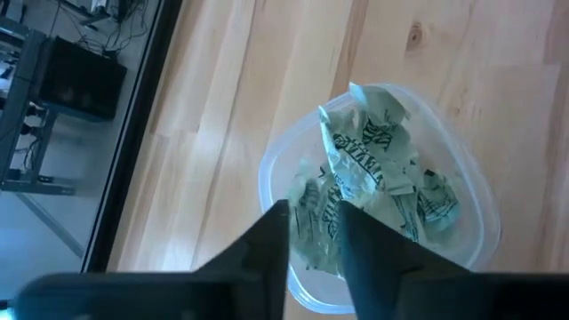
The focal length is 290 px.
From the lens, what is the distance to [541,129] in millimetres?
129

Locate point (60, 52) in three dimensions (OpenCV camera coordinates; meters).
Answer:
(-1.565, -0.761, 1.968)

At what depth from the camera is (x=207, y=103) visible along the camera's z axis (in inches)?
10.69

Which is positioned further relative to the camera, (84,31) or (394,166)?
(84,31)

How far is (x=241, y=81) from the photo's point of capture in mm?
251

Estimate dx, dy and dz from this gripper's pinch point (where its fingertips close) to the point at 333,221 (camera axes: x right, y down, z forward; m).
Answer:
(0.008, 0.004, 0.002)

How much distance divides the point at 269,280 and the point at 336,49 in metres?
0.179

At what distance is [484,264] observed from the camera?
0.428 ft

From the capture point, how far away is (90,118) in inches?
86.14

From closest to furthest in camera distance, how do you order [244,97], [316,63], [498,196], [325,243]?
1. [325,243]
2. [498,196]
3. [316,63]
4. [244,97]

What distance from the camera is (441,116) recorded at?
6.04 inches

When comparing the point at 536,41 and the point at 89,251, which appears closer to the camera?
the point at 536,41

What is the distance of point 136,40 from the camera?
228.0 centimetres

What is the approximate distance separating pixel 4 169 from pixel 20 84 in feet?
2.011

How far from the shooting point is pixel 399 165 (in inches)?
4.59

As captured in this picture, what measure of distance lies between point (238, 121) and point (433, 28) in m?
0.154

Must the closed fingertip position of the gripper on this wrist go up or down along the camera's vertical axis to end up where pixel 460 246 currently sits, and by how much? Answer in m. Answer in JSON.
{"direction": "down", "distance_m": 0.021}

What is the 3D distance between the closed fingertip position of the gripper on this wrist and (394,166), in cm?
3.7

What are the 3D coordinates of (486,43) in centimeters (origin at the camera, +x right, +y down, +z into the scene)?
(10.4, -6.3, 14.9)

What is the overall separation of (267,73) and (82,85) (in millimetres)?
2419

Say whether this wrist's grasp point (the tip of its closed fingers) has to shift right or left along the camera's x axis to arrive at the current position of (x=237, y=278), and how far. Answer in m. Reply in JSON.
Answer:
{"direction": "left", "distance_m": 0.017}

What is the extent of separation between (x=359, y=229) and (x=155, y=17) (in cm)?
35.6

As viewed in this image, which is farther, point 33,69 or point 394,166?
point 33,69

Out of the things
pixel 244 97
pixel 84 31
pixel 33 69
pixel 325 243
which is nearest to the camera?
pixel 325 243

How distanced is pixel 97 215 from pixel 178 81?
0.175 metres

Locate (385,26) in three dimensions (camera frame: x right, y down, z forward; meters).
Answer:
(0.063, -0.088, 0.184)

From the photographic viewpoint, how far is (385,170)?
11.2cm
